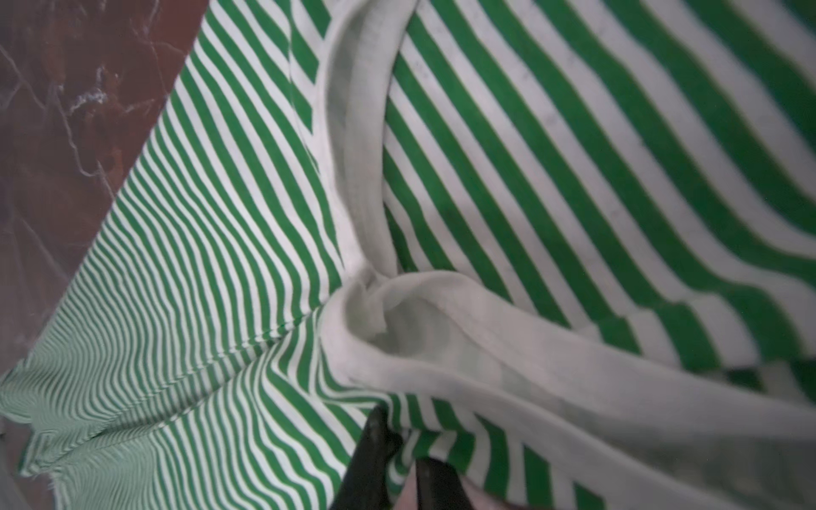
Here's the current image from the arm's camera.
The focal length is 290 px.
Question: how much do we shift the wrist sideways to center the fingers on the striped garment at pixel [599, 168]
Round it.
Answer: 5 centimeters right

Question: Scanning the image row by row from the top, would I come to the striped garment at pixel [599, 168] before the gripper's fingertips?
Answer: Yes

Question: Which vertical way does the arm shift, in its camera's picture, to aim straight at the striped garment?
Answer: Up

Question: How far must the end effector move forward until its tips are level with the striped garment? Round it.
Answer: 1 centimeter

